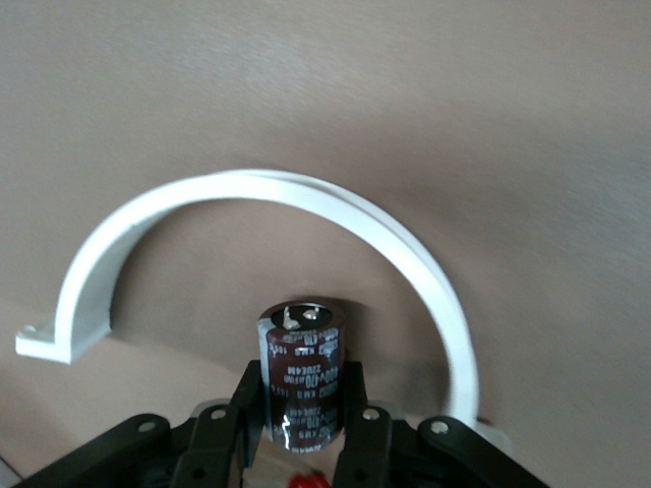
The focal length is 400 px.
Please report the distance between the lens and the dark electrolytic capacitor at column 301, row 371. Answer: 12.9cm
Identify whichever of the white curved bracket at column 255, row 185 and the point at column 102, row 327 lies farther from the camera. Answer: The point at column 102, row 327
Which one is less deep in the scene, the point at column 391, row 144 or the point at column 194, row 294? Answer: The point at column 391, row 144
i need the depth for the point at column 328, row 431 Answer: 13.8cm
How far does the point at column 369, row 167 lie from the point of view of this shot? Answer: 13.8cm
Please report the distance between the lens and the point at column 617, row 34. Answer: 11.5cm
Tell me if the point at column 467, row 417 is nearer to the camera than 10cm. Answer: No
